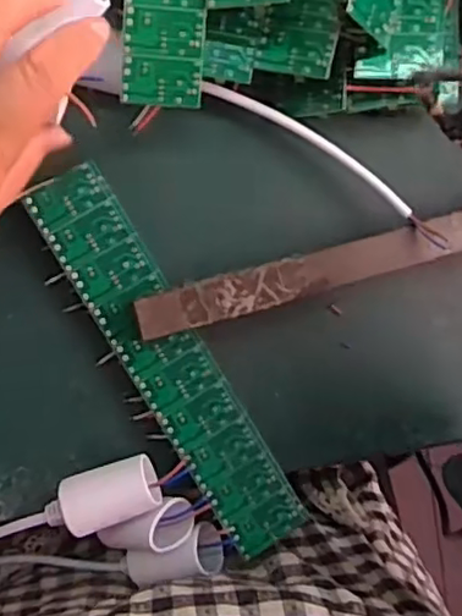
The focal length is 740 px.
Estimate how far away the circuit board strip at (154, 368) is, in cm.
35.9
